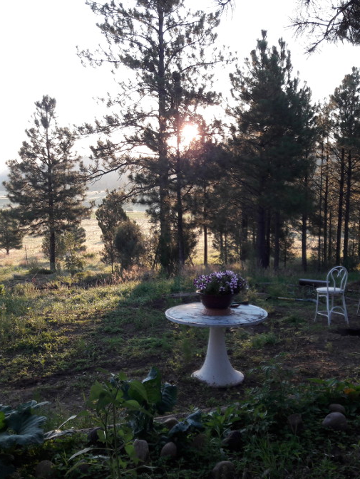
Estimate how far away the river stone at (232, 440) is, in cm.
386.2
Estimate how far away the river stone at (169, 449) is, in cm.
374.6
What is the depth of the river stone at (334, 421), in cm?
431.4
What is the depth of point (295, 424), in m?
4.095
